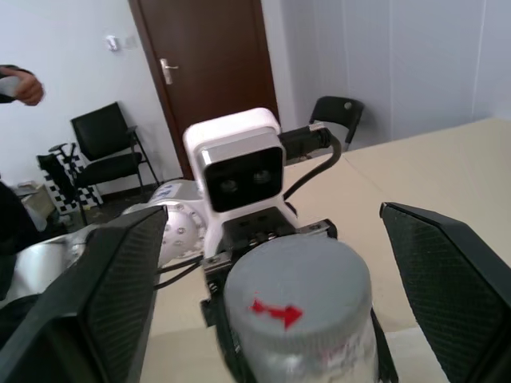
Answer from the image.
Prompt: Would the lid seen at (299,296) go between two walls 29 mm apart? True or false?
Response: False

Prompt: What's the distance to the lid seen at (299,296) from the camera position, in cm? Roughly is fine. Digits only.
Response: 9

